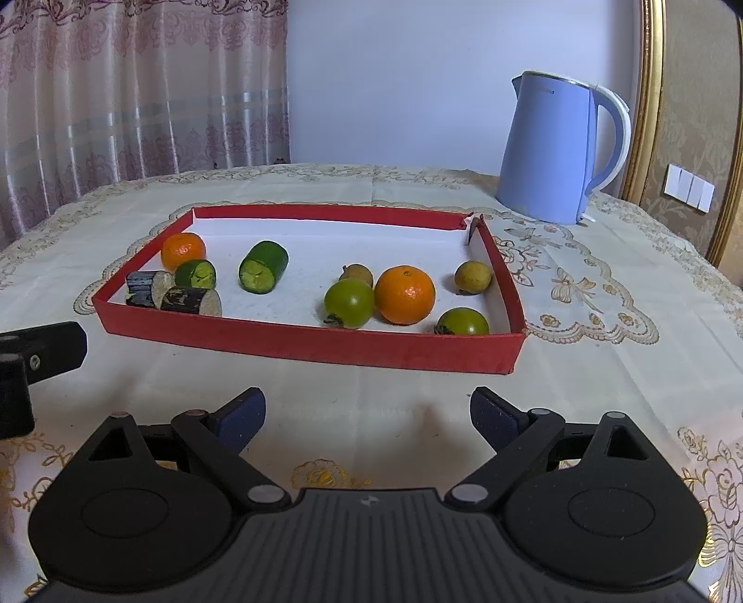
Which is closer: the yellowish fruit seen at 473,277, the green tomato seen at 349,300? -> The nearer one is the green tomato.
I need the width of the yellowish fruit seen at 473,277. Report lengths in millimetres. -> Around 30 millimetres across.
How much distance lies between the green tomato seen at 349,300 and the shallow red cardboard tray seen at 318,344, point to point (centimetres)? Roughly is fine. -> Approximately 4 centimetres.
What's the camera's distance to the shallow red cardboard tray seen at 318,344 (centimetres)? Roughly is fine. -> Somewhere near 20 centimetres.
